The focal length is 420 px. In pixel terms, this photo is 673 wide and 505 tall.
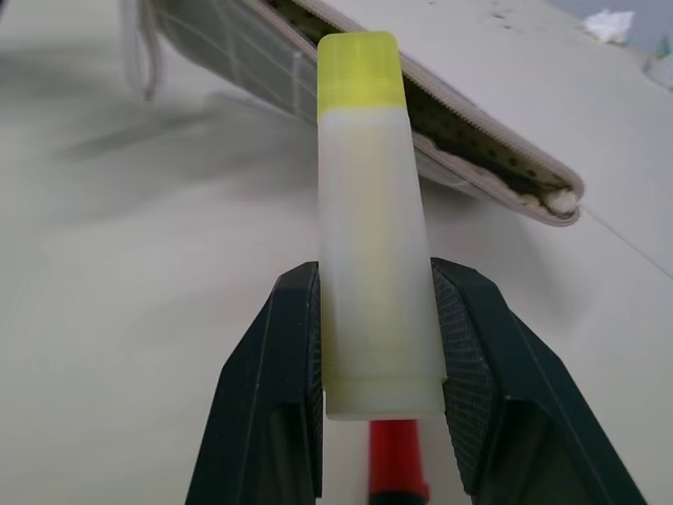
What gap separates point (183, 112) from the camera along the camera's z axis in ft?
0.829

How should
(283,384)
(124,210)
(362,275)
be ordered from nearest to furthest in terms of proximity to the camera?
(283,384) → (362,275) → (124,210)

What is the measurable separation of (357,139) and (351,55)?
30mm

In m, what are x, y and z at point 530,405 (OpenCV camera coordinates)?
(0.028, 0.021, 0.057)

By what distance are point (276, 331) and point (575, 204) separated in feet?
0.470

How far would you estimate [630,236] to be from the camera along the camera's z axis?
25.3 cm

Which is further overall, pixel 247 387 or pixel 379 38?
pixel 379 38

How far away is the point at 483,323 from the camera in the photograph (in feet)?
0.220

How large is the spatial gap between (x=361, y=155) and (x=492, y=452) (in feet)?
0.227

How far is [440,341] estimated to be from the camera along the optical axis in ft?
0.263

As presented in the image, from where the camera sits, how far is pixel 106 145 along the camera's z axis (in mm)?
223

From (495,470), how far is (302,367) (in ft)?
0.110

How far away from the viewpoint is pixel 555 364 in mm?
62

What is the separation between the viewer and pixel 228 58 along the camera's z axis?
19.7 centimetres

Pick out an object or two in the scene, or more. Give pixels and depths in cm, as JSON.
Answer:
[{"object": "red marker", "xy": [394, 462], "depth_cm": 12.9}]

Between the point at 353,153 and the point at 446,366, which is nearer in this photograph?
the point at 446,366

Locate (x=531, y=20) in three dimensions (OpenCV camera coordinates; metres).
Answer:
(0.268, -0.312, 0.556)

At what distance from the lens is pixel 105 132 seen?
0.230 meters
